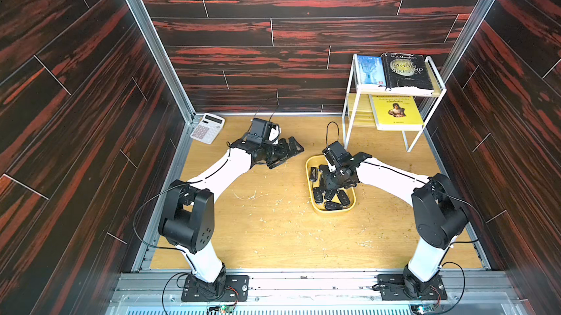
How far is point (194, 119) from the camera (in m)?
1.255
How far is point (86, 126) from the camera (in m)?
0.650
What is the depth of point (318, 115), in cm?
125.4
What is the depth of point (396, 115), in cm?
95.8
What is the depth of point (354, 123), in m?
0.974
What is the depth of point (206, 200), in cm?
46.5
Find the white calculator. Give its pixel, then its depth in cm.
(209, 128), 115.1 cm
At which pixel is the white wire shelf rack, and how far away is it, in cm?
(398, 93), 83.9 cm
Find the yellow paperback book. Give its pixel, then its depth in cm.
(390, 112), 97.2 cm
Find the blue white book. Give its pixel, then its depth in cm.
(371, 72), 89.1 cm
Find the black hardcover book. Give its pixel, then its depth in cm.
(400, 70), 89.0 cm
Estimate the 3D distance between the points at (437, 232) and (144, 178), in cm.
94.5
